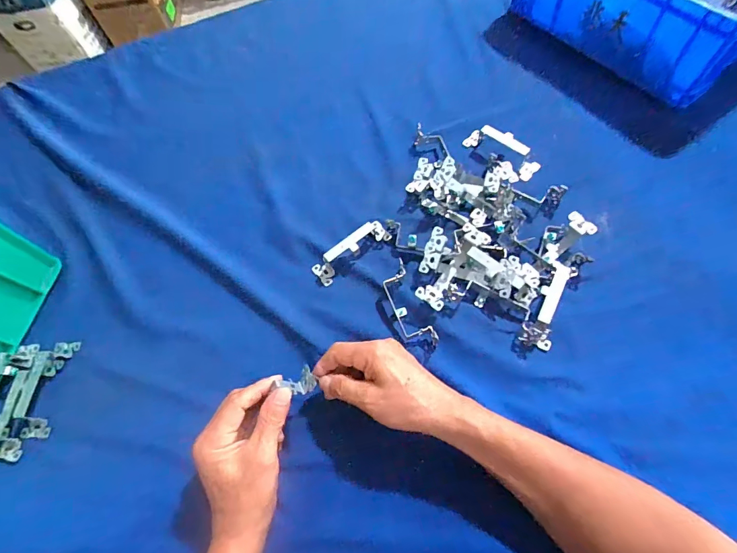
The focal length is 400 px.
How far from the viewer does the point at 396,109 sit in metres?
0.606

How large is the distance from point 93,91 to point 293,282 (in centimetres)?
55.0

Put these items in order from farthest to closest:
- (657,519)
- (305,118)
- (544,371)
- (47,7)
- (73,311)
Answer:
(47,7), (305,118), (73,311), (544,371), (657,519)

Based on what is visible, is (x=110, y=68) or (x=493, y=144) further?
(x=110, y=68)

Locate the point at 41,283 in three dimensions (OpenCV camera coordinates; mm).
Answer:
(-408, 9, 504)

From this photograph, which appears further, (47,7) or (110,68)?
(47,7)

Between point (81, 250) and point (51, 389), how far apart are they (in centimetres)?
18.6

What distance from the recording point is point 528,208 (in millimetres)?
487

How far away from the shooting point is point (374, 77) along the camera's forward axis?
2.293ft

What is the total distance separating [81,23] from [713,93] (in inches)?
84.01

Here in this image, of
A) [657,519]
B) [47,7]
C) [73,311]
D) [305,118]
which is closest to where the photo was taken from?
[657,519]

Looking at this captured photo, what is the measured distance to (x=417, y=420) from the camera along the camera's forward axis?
0.345 m

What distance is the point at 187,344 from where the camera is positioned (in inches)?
18.78

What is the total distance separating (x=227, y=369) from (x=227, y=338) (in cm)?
3.9

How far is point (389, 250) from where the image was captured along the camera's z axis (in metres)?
0.494

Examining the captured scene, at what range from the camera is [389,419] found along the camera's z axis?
34.9cm

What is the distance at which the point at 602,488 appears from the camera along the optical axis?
31.8cm

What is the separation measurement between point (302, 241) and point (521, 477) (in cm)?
35.5

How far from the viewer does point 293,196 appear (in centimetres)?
55.1

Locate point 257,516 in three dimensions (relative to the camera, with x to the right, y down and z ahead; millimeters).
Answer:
(-93, 201, 334)

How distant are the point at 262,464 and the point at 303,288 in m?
0.205

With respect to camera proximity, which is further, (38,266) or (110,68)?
(110,68)

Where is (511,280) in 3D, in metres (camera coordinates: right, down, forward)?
(0.156, 0.005, 0.425)
